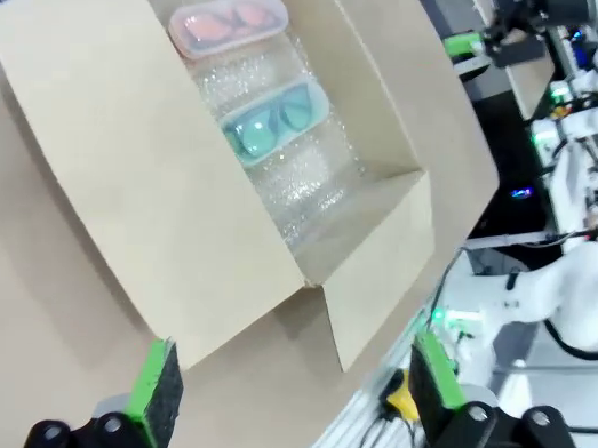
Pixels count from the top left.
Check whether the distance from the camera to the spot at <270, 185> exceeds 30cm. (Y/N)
Y.
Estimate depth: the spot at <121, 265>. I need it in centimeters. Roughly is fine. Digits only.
29
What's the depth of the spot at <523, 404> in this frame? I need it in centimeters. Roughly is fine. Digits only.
118
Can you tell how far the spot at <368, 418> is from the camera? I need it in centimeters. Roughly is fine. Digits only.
74
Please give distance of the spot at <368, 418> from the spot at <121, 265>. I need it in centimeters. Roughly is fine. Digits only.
64
